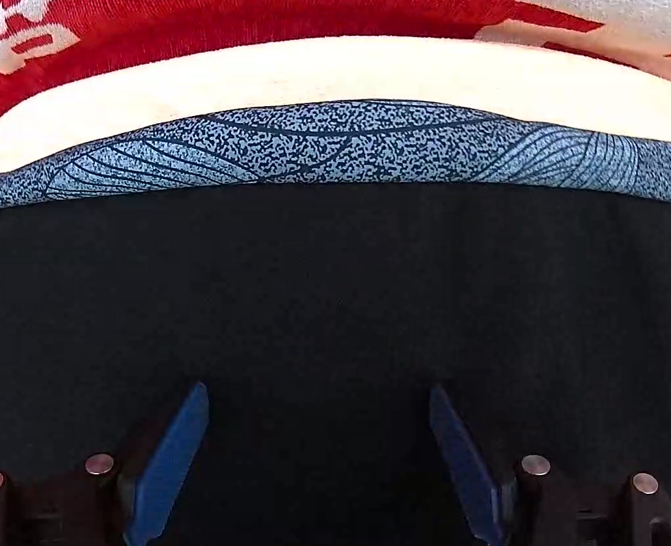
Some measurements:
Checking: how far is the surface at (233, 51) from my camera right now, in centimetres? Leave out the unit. 18.2
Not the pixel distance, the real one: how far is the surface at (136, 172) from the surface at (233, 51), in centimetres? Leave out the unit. 8.5
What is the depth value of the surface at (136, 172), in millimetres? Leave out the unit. 151
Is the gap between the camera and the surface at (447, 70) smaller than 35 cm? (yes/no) yes
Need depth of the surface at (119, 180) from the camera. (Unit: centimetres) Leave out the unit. 15.1
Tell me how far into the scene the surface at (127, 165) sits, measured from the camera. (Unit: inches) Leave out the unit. 5.9
